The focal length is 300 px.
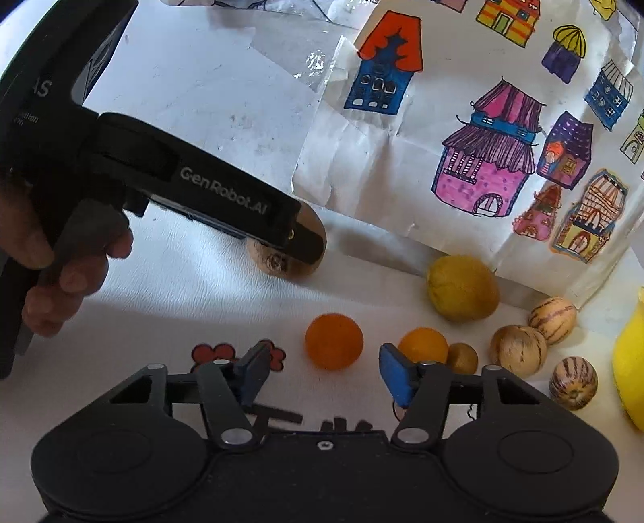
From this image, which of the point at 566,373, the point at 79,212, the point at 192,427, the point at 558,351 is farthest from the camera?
the point at 558,351

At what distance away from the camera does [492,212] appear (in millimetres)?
214

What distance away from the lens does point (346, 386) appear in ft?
0.55

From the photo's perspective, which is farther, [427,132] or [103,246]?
[427,132]

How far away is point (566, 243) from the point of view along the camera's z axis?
8.61 inches

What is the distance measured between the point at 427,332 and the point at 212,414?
0.15 metres

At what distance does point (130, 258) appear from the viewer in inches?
7.32

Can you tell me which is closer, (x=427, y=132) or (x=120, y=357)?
(x=120, y=357)

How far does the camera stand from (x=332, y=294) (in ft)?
0.72

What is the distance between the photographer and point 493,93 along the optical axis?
156 millimetres

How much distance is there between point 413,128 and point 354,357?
0.16m

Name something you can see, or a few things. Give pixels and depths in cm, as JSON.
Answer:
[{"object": "orange", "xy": [334, 341], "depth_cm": 16.4}, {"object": "lemon", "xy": [462, 288], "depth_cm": 20.7}, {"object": "kiwi", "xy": [278, 264], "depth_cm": 19.1}, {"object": "small golden fruit", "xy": [463, 357], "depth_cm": 17.9}]

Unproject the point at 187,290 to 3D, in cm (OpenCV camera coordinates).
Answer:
(-9.0, 0.9, 18.4)

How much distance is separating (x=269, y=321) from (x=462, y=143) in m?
0.18

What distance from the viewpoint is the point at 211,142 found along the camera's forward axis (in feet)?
0.69

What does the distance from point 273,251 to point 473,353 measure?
0.15 meters

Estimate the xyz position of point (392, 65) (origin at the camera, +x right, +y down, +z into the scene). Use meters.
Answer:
(0.045, -0.139, 0.159)

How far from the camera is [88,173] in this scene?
7.5 centimetres
